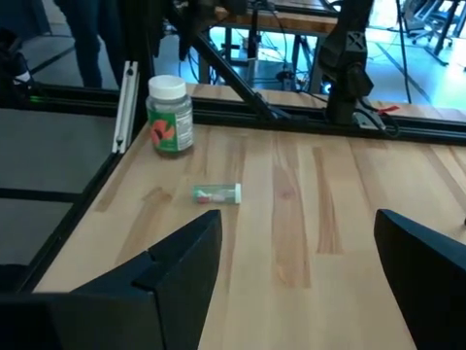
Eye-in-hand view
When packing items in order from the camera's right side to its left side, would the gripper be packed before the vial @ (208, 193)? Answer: yes
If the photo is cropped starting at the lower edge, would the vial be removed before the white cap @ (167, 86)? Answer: yes
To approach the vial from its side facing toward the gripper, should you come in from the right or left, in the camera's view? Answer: right
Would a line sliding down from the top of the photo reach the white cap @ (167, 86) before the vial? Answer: yes
